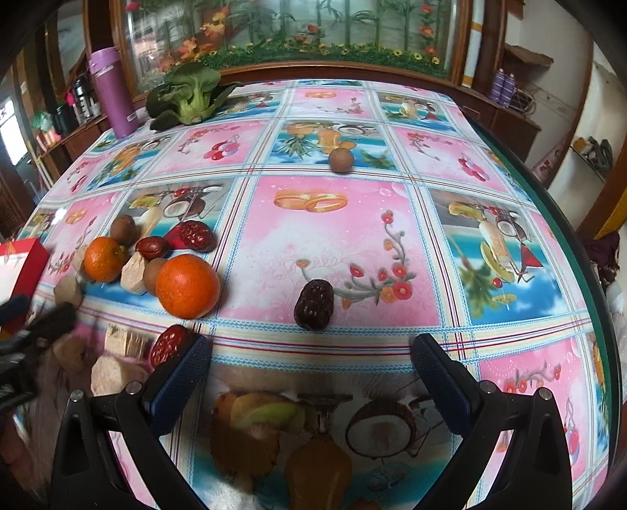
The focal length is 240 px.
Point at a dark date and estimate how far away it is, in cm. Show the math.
Pixel: (314, 305)
Opposite edges: (306, 328), (325, 281)
Apparent span = √((325 - 306)² + (328 - 281)²) = 51 px
True span ≈ 2.5 cm
Depth = focal length × true span / apparent span = 240 × 2.5 / 51 = 11.8 cm
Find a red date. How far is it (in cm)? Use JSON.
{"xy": [196, 236], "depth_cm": 14.0}
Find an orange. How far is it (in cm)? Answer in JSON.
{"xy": [188, 284], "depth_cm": 10.4}
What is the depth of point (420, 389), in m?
0.098
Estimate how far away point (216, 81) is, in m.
0.277
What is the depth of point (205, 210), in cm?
17.3
